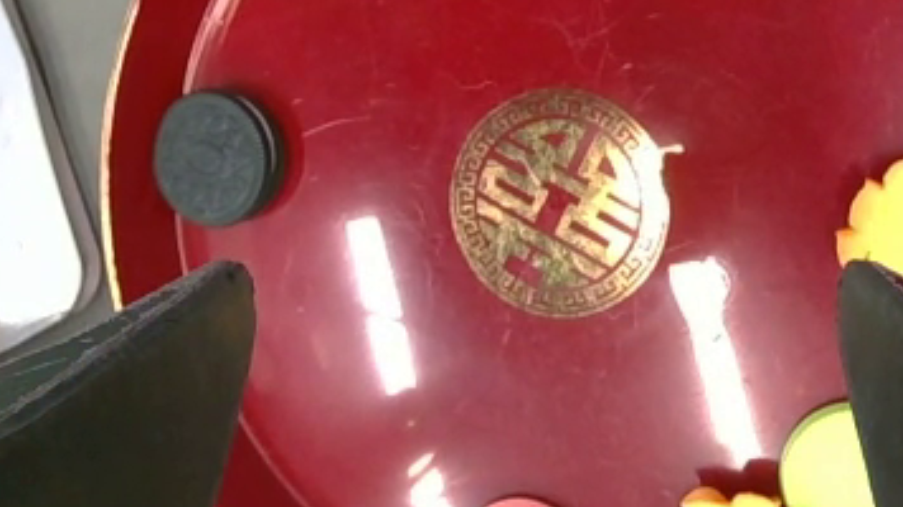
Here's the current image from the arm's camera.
A hand reaching in from which edge of the photo is more likely to knock the black round, left or right?
Left.
Taking leftward in the camera view as positive, is the sideways position of the black round minus that of the gripper negative or positive?
Positive.
